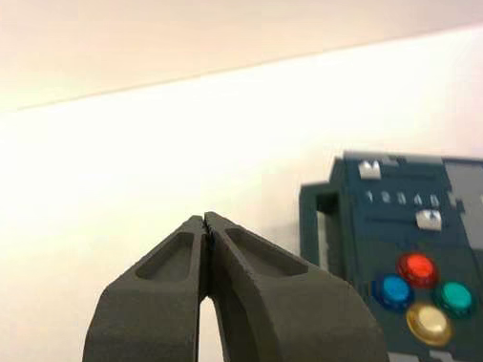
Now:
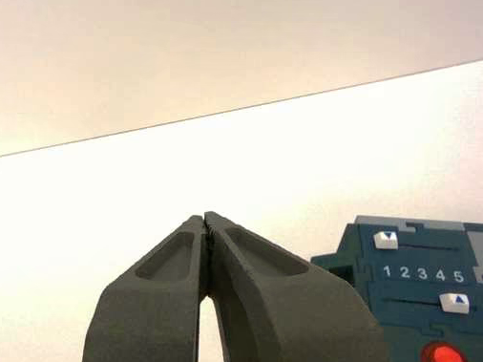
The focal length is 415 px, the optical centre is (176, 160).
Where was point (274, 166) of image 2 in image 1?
[269, 120]
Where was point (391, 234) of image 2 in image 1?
[374, 163]
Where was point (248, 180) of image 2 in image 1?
[245, 131]
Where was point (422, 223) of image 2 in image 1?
[404, 158]
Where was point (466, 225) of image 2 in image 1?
[444, 159]
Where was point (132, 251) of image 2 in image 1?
[136, 194]
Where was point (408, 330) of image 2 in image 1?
[386, 243]
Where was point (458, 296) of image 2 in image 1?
[432, 214]
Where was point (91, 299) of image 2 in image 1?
[98, 234]
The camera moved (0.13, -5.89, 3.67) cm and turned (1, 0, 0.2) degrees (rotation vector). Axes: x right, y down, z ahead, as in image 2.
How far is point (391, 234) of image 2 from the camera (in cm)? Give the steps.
Same point in image 1: (374, 163)
Lens distortion: small
Without the rotation = (374, 163) rotated by (-1, 0, -0.2) degrees = (374, 170)
Parallax in y = 170 - 234 = -64 px
Pixels from centre = 170 - 160 = 10 px
Depth = (focal length · move down - pixels from centre · move ahead) / parallax = (415 · (-5.89) - 10 · 3.67) / (-64) = (-2444.35 - 36.7) / (-64) = -2481.05 / (-64) = 38.8 cm
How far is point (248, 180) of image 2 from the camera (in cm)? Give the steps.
Same point in image 1: (245, 131)
Lens distortion: small
Without the rotation = (245, 131) rotated by (-1, 0, -0.2) degrees = (245, 138)
Parallax in y = 138 - 180 = -42 px
Pixels from centre = 138 - 160 = -22 px
Depth = (focal length · move down - pixels from centre · move ahead) / parallax = (415 · (-5.89) - (-22) · 3.67) / (-42) = (-2444.35 - (-80.74)) / (-42) = -2363.61 / (-42) = 56.3 cm
